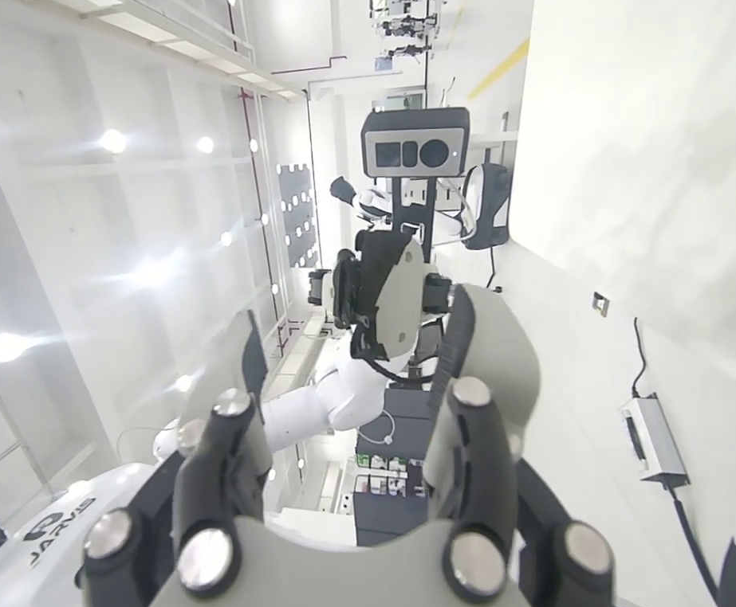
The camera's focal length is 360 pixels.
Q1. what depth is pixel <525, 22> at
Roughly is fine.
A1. About 9 feet.

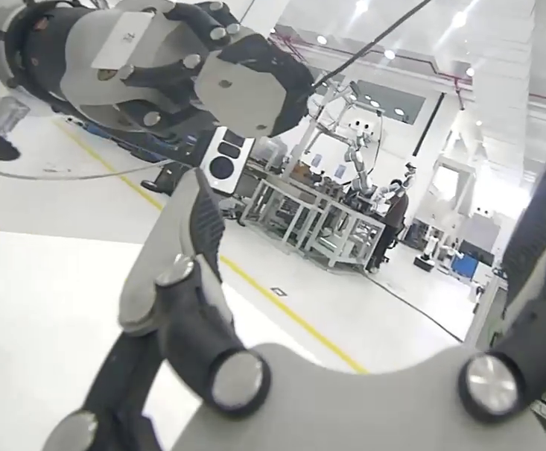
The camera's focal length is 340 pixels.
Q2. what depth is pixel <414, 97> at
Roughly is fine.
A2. About 18 feet.

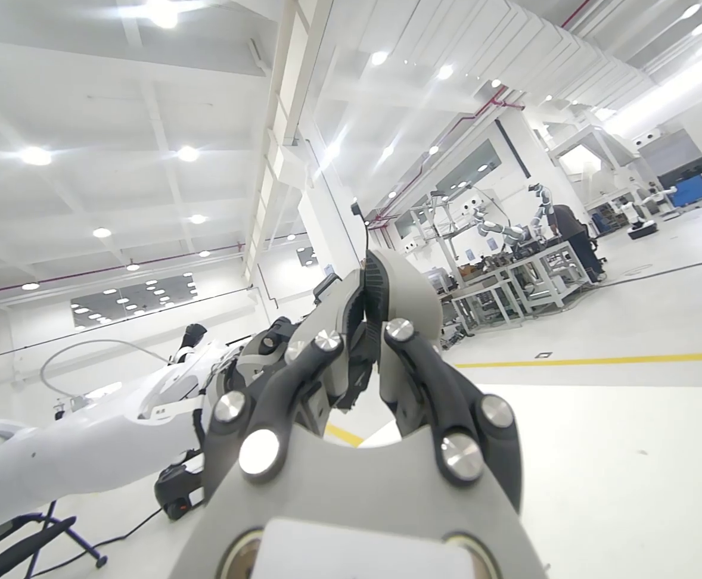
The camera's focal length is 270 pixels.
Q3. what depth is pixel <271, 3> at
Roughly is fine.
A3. About 7 feet.

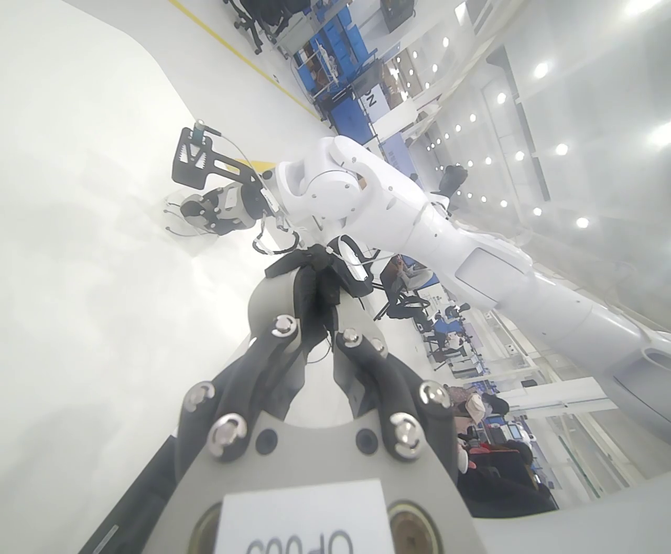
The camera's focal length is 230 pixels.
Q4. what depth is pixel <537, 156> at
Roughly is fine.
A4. About 15 feet.

